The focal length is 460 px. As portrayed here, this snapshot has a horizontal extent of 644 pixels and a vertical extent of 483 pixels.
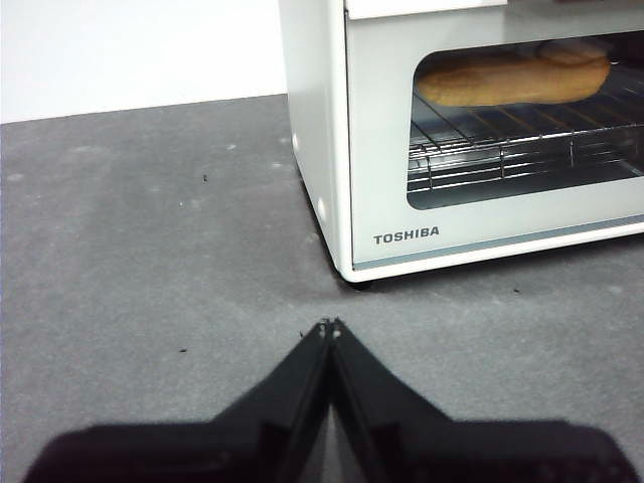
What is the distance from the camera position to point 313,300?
30.9cm

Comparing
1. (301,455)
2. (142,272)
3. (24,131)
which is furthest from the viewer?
(24,131)

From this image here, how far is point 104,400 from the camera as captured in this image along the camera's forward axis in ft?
0.82

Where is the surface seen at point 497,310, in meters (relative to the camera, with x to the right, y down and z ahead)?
(0.107, 0.043, 0.291)

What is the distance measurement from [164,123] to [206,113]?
0.06m

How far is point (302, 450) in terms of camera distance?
0.08 metres

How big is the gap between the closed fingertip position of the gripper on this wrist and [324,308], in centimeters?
17.9

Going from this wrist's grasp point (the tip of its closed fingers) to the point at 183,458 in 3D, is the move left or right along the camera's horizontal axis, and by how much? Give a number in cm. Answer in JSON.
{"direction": "left", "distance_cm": 1.7}

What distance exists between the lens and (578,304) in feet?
0.96

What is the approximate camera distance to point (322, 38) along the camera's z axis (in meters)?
0.22

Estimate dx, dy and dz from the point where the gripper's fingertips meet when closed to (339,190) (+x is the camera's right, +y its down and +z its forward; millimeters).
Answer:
(5, -58, 132)

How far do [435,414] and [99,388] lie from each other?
238 millimetres

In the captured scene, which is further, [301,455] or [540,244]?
[540,244]

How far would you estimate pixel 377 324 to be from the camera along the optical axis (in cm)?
28.6

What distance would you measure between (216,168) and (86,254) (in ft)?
0.55

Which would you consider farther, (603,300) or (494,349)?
(603,300)

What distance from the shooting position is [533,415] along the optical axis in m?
0.23

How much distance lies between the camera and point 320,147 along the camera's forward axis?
0.913 ft

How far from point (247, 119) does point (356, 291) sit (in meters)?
0.38

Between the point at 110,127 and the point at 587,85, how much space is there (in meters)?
0.57

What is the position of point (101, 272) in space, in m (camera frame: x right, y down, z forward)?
(-0.173, 0.023, 0.348)

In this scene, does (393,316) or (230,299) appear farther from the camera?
(230,299)

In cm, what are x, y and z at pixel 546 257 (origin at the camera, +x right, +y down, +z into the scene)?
(15.8, 1.1, 33.3)

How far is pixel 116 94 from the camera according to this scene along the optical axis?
66.3 centimetres

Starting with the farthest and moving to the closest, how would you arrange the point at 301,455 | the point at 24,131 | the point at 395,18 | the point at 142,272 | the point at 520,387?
the point at 24,131
the point at 142,272
the point at 520,387
the point at 395,18
the point at 301,455

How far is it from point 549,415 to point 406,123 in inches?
6.44

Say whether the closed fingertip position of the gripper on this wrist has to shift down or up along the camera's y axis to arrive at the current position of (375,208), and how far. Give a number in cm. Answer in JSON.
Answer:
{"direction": "up", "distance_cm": 4.9}
